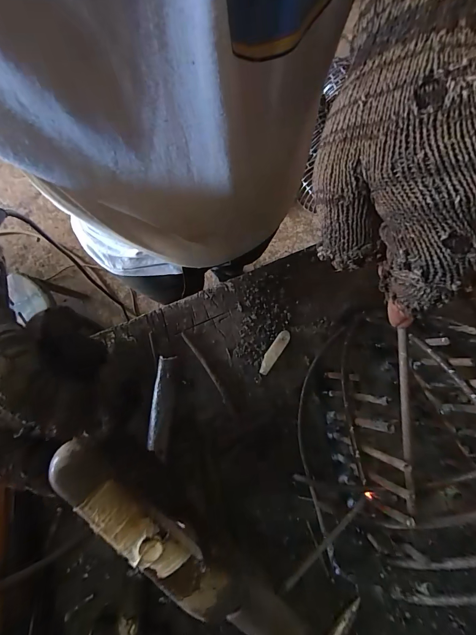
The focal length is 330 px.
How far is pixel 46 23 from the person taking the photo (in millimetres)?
137

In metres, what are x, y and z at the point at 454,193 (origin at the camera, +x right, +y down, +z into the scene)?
(0.082, -0.047, 0.126)

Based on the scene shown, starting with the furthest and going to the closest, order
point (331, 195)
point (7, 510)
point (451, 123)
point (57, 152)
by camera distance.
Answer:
point (7, 510) > point (57, 152) > point (331, 195) > point (451, 123)

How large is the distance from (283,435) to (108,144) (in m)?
0.281

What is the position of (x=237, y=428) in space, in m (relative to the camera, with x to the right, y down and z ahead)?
(-0.001, 0.105, 0.321)

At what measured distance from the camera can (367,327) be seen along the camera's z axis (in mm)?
334

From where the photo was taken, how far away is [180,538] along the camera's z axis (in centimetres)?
17.2

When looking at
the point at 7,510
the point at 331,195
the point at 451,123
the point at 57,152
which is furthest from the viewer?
the point at 7,510

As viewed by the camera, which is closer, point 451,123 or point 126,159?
point 451,123

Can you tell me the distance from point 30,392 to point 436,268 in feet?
0.667

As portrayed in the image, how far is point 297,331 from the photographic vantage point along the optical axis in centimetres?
34.0

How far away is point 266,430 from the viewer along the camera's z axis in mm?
321

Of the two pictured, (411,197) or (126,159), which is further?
(126,159)

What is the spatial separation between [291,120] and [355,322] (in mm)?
197

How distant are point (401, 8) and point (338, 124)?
5.0cm

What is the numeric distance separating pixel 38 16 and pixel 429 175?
0.180 meters

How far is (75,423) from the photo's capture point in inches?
7.46

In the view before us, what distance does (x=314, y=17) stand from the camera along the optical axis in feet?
0.567

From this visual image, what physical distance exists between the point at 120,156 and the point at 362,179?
0.159 metres

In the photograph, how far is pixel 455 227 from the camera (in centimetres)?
13.0

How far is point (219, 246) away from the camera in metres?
0.320

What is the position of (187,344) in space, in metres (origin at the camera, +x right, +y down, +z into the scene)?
(-0.051, 0.026, 0.332)

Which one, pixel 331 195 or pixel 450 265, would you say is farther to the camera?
pixel 331 195
